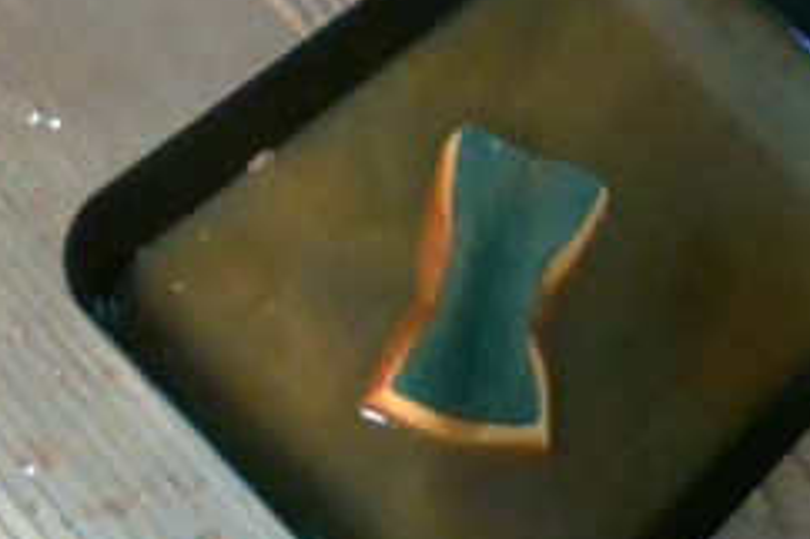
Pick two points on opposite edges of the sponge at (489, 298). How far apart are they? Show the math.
Actual size ≈ 9.2 cm
Endpoints: (451, 439), (529, 154)
Apparent size = √((529 − 451)² + (439 − 154)²) = 295 px
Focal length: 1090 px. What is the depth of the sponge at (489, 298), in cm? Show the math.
Distance = focal length × actual size / apparent size = 1090 × 9.2 / 295 = 34.0 cm
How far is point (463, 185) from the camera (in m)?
0.33
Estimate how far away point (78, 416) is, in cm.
32.2
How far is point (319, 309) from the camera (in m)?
0.34
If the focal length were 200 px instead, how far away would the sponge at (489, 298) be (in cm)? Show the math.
Distance = focal length × actual size / apparent size = 200 × 9.2 / 295 = 6.2 cm
